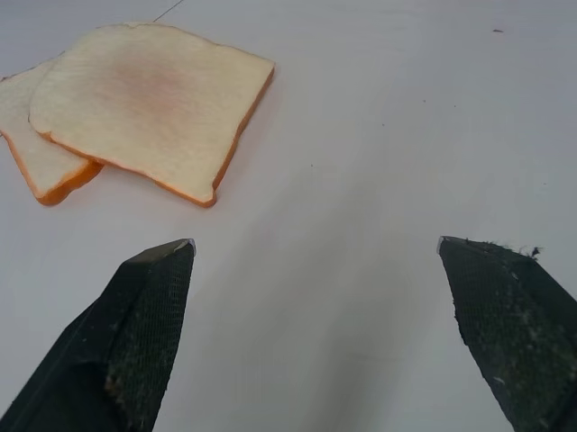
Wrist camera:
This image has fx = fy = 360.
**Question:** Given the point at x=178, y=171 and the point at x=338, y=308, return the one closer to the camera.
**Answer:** the point at x=338, y=308

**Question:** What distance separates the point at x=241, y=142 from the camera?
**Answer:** 9.2 in

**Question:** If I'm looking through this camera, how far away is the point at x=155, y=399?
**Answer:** 2.8 in

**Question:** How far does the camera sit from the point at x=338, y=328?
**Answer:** 6.5 in

